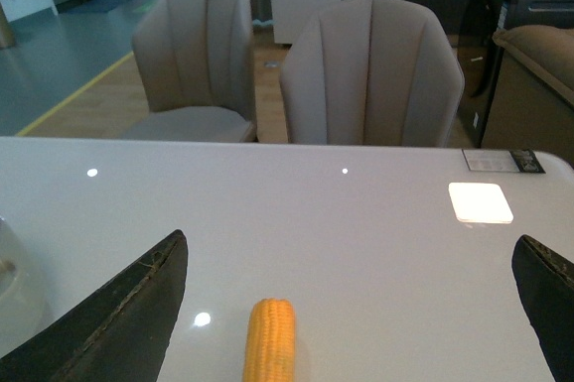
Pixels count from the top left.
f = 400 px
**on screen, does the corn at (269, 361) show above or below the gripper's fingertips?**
The corn at (269, 361) appears below the gripper's fingertips in the 2D image.

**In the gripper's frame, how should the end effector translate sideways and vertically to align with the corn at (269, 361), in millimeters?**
Shift 53 mm to the left and 282 mm down.

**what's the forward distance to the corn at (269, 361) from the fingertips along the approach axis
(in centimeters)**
Roughly 14.9 cm ahead of the tips.

